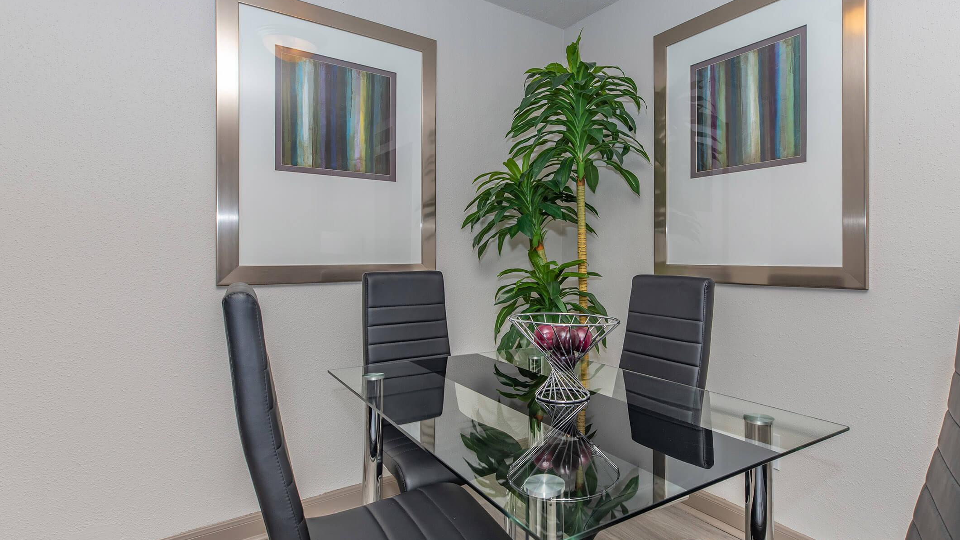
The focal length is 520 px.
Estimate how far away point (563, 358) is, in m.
1.58
